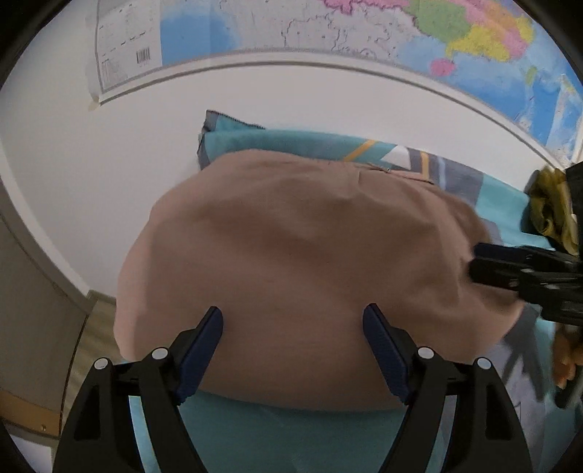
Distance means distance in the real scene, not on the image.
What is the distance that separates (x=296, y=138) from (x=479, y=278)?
0.252 meters

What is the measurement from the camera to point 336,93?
0.220 m

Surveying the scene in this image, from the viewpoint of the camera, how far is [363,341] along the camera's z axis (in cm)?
10.4

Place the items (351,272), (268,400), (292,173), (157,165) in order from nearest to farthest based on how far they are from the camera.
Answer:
(268,400), (351,272), (292,173), (157,165)

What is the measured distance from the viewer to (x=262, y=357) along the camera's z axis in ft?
0.348

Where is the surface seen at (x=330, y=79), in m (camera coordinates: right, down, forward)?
(0.047, -0.201, 0.208)

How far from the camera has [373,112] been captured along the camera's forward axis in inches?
9.07

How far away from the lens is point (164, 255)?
14.7 cm

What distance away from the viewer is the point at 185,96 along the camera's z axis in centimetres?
23.2

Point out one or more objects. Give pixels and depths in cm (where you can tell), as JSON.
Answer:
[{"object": "large map", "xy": [474, 36]}, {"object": "tan garment", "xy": [292, 255], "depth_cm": 13.8}]

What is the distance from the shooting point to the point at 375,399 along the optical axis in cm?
9.4

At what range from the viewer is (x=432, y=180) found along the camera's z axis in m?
0.265

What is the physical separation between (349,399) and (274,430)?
0.049 m

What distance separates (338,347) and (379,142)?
0.262 m

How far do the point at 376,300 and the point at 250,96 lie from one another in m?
0.272

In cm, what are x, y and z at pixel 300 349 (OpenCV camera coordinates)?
(0.5, 5.2, 10.5)

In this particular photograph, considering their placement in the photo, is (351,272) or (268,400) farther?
(351,272)

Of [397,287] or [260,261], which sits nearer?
[397,287]
